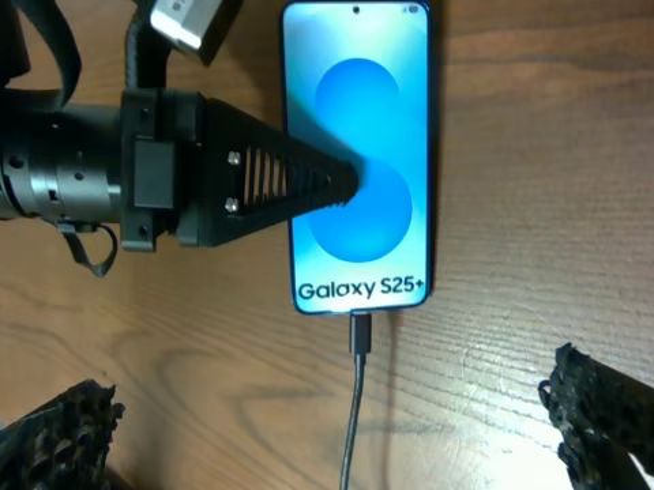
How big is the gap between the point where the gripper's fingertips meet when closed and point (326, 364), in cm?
20.8

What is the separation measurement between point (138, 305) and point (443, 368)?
0.32 m

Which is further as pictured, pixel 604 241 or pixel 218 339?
pixel 218 339

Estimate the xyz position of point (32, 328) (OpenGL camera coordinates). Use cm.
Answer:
(-43.1, -12.3, -62.7)

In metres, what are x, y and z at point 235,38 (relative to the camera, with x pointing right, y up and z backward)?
(-0.068, 0.151, -0.320)

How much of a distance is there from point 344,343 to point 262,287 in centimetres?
7.9

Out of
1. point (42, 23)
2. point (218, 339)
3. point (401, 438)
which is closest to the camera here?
point (42, 23)

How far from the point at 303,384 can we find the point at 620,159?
231 mm

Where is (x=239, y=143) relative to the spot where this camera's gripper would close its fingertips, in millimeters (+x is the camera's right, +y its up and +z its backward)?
(-35, 79, -99)

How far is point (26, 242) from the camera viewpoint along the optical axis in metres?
0.61

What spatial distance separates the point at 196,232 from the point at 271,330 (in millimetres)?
148

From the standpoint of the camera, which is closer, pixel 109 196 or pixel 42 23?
pixel 42 23

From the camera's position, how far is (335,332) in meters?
0.29

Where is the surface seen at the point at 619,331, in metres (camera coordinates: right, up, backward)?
(0.128, -0.038, -0.196)

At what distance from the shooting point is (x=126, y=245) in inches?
6.82

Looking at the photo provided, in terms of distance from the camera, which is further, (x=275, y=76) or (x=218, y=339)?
(x=218, y=339)

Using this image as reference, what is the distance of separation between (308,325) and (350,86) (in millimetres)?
161

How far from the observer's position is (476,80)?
22.2 centimetres

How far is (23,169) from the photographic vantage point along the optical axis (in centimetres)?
18.1

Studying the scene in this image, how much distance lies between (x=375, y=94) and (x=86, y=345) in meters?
0.48

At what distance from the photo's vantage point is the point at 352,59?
0.728 feet

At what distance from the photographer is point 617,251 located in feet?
0.64

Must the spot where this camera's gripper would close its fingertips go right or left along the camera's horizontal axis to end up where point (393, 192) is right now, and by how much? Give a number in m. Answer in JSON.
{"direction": "right", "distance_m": 0.038}

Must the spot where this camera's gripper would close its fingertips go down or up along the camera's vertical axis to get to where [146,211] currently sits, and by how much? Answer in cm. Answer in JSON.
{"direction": "up", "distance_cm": 4.8}

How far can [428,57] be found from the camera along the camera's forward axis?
22.3 centimetres

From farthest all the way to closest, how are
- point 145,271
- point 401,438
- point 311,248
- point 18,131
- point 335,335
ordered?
point 145,271 → point 335,335 → point 401,438 → point 311,248 → point 18,131

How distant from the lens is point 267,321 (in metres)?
0.33
